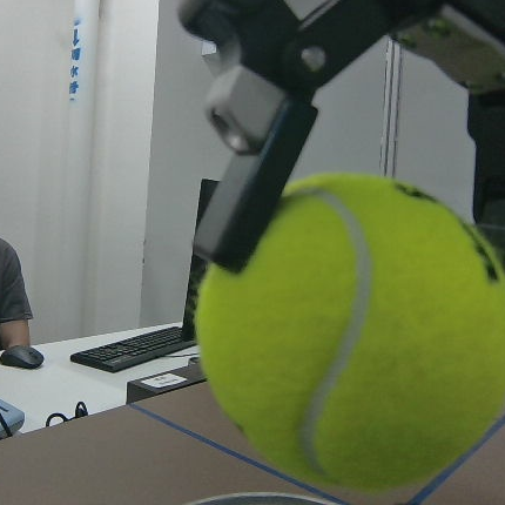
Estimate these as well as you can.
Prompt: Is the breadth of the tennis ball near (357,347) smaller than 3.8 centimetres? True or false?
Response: false

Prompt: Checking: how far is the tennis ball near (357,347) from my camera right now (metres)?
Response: Approximately 0.101 metres.

